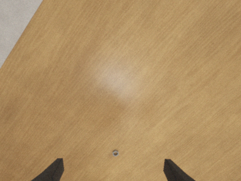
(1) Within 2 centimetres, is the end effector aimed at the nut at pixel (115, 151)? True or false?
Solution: False.
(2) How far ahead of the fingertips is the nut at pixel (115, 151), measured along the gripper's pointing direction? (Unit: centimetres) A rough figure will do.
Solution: 8
